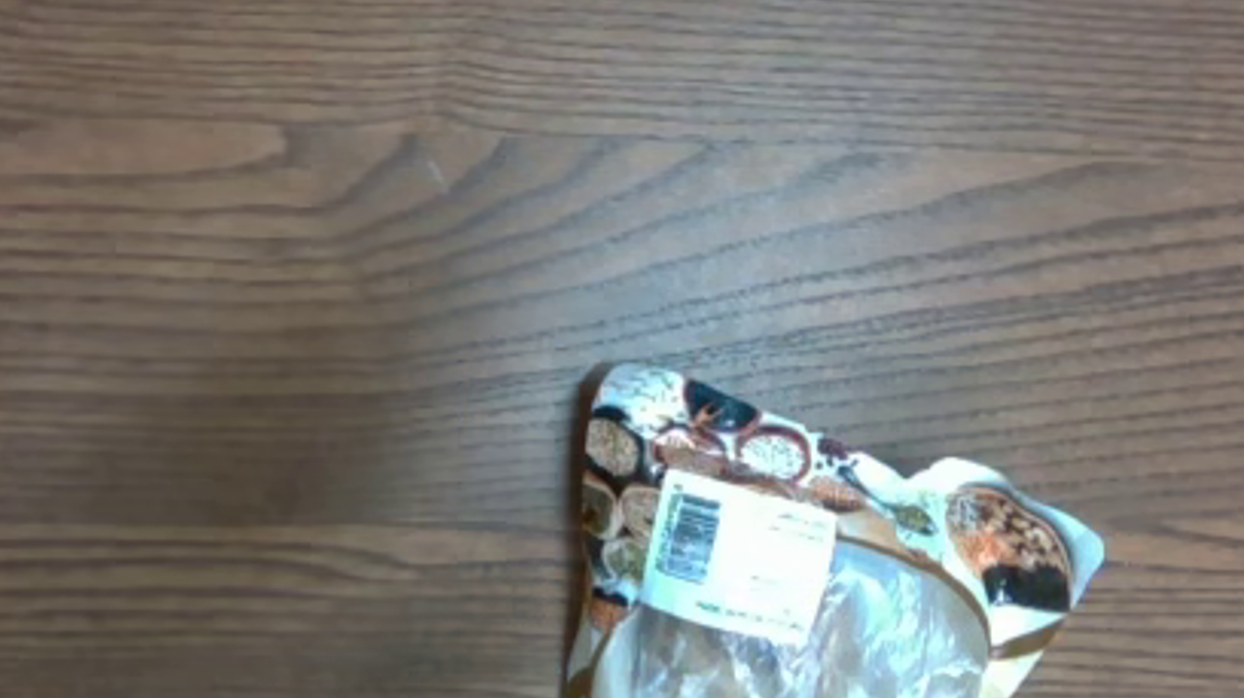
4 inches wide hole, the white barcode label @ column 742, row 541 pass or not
yes
